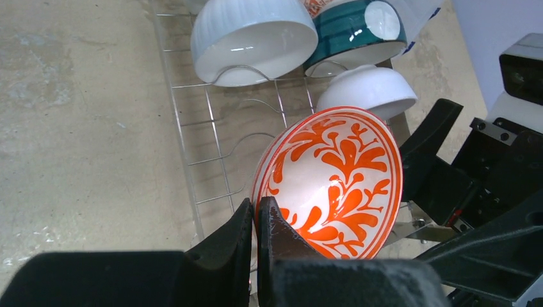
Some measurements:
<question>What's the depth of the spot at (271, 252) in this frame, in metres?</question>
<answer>0.077 m</answer>
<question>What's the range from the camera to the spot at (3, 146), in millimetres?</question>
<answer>241 mm</answer>
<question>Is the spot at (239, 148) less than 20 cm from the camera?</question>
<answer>no</answer>
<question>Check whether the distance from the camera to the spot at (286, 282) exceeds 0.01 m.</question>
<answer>yes</answer>
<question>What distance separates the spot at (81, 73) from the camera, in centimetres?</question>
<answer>27.5 cm</answer>
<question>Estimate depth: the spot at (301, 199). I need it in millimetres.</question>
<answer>191 mm</answer>
